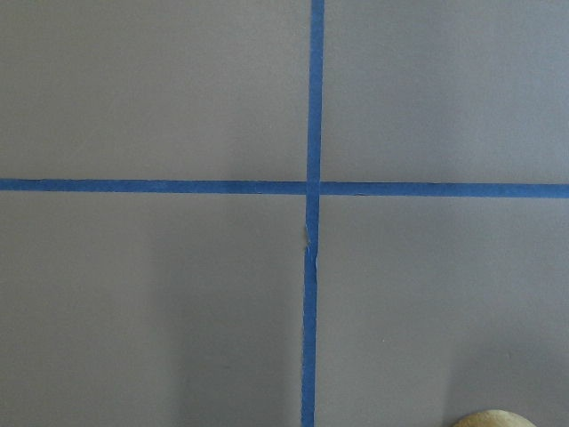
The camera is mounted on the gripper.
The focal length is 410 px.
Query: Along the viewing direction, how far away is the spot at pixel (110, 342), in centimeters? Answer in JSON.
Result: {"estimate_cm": 32.2}
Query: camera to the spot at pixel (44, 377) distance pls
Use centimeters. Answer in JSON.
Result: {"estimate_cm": 32.6}
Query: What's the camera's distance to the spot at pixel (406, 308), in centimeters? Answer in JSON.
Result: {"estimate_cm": 30.3}
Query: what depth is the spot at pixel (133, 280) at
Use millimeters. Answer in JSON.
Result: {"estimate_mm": 322}
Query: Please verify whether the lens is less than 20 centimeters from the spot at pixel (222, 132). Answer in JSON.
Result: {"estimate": false}
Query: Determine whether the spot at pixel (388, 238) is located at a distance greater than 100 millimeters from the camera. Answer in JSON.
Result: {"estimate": true}
